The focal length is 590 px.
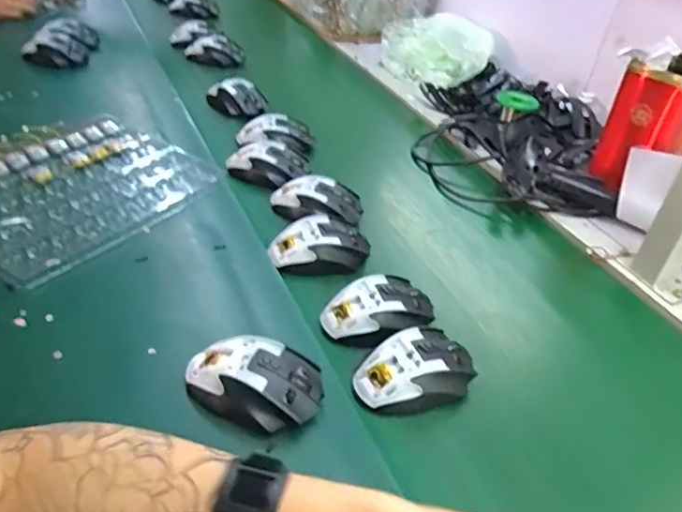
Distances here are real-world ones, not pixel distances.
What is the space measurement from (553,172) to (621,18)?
36.7cm

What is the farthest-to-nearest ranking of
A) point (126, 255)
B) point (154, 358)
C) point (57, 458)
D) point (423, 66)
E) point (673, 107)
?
point (423, 66) → point (673, 107) → point (126, 255) → point (154, 358) → point (57, 458)

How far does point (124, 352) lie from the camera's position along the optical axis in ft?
1.756

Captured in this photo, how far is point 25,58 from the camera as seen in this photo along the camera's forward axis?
101.3 cm

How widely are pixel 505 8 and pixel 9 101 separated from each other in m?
1.459

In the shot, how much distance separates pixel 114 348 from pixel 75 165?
1.133 feet

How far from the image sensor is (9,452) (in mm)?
341

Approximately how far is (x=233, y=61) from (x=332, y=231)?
0.645 m

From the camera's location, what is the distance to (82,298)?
58.5 cm

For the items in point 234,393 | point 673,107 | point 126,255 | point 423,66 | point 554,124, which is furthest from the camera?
point 423,66

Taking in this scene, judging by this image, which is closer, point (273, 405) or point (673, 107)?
point (273, 405)

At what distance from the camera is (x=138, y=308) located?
57.6cm

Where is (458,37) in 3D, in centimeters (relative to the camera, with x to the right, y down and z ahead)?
(24.1, -45.0, 119.2)

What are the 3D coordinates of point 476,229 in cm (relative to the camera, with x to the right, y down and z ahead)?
(18.5, -3.7, 80.9)

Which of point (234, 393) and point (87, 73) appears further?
point (87, 73)

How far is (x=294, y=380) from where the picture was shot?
49.7cm

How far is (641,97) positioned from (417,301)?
1.499 ft

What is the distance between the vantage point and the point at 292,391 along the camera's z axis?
1.620 ft

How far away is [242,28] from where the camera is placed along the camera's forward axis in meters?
1.615

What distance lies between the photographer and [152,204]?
28.83 inches

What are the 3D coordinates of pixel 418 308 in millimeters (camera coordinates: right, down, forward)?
(79, 54, 608)

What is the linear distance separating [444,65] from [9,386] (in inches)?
37.36

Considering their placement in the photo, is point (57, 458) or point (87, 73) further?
point (87, 73)
